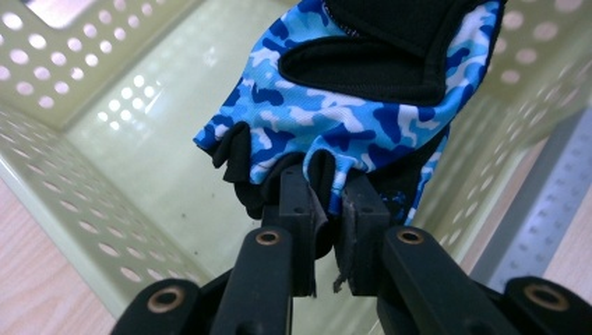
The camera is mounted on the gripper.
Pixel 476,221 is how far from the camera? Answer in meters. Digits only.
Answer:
0.119
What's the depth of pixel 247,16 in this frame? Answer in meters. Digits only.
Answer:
0.251
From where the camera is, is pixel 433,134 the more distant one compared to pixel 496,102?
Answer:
No
